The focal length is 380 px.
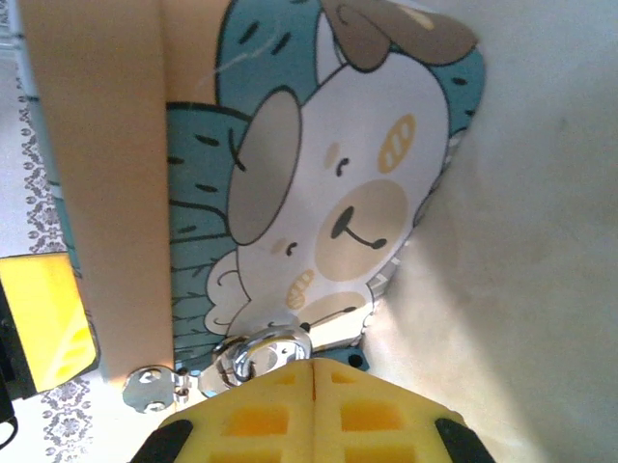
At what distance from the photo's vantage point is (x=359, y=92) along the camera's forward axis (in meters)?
0.063

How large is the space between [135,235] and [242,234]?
0.063 ft

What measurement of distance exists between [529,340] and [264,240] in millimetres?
53

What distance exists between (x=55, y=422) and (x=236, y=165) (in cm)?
76.0

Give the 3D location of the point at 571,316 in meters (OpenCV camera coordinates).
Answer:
(0.042, 0.013, 0.061)

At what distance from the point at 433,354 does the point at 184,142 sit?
0.242 ft

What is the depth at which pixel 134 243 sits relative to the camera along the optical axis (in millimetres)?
65

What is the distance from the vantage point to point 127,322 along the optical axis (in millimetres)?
77

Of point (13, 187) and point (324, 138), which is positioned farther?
point (13, 187)

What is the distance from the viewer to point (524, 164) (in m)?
0.066

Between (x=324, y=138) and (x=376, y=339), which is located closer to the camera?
(x=324, y=138)

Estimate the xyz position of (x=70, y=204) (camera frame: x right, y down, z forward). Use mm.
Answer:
(-35, -5, 56)

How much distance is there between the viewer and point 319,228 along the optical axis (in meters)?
0.080

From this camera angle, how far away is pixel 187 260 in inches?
2.89

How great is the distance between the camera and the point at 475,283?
0.078 metres

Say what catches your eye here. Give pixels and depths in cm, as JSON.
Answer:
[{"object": "key", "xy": [260, 351], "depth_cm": 9.5}, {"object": "padlock", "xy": [151, 390], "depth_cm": 9.3}]

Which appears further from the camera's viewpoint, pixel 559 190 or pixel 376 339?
pixel 376 339

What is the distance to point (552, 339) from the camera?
0.064 metres
